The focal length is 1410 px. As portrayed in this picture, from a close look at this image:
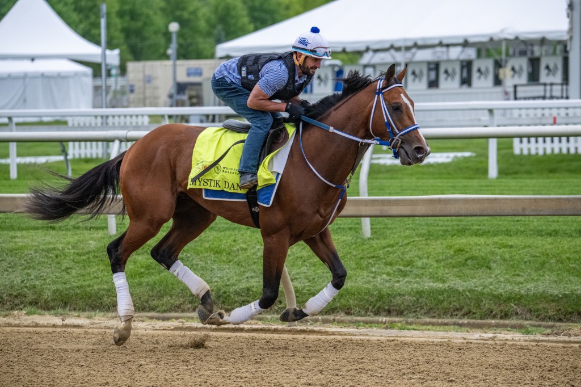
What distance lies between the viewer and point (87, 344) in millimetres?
10367

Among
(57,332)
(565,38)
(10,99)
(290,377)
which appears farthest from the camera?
(10,99)

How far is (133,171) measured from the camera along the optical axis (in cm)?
1097

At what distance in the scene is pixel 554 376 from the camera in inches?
341

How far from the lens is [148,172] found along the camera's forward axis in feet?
35.8

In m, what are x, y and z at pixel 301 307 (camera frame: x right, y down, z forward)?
(0.10, 1.02, 12.62)

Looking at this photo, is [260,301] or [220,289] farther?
[220,289]

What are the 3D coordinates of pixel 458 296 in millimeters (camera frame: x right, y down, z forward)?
(1459, 893, 12219)

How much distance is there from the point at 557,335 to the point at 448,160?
11.5 metres

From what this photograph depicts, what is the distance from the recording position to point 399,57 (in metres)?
54.7

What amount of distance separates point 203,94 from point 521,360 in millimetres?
51573

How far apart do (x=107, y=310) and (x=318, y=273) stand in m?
2.01

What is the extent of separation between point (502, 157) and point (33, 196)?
11.9 metres

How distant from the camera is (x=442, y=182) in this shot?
1770cm

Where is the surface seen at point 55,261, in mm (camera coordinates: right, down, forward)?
(-2316, 675, 13906)

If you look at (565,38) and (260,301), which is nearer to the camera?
(260,301)

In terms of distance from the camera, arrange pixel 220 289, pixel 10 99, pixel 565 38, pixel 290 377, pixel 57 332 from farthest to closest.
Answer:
pixel 10 99 > pixel 565 38 > pixel 220 289 > pixel 57 332 > pixel 290 377

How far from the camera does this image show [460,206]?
1221 centimetres

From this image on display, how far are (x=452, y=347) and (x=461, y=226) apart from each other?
4961 millimetres

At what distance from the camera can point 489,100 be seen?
45.2 metres

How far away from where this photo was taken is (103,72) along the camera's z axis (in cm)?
3803

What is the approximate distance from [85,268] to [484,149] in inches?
467

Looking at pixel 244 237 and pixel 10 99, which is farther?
pixel 10 99
